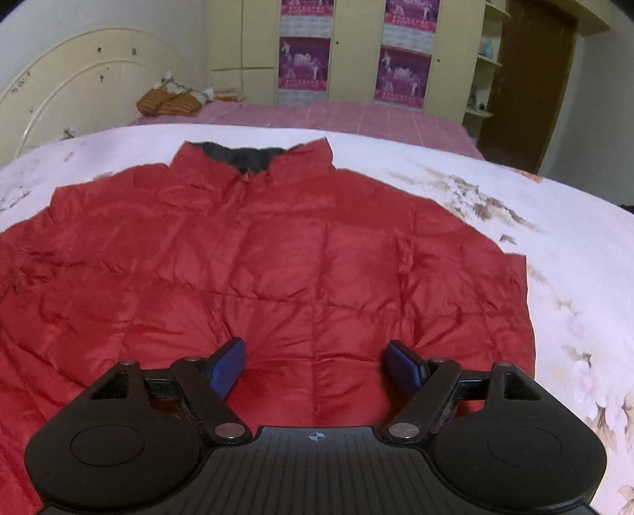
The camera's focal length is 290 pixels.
What distance is the pink bedspread @ (337, 115) from the camera at, in metres? Answer: 1.38
The dark wooden door @ (527, 79) — depth, in metres? Answer: 1.76
Please estimate how far the pink bedspread @ (337, 115) lies from the dark wooden door @ (527, 79). Answer in metres. Answer: 2.11
does the camera sit more than 0.69 m from the spot at pixel (456, 42)
Answer yes or no. Answer: Yes.
Would the spot at pixel (445, 304) be more than 0.3 m from the camera in this shot? Answer yes or no. Answer: No.
Which is further off, the spot at pixel (159, 344) or the spot at pixel (336, 43)? Answer: spot at pixel (336, 43)
From where this photo was taken, how far away is the spot at pixel (331, 90), in metres? Answer: 1.94
What's the range from the camera to the spot at pixel (303, 122), in metres? Answer: 1.27
